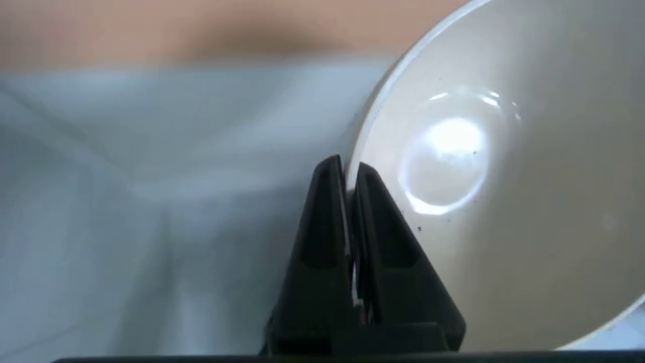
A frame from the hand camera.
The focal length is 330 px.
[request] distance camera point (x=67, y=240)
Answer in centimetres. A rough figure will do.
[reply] 41 cm
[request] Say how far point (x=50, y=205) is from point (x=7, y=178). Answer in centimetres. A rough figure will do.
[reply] 7 cm
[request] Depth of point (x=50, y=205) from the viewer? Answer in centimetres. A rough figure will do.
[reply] 38 cm
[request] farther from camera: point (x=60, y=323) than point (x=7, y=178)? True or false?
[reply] true
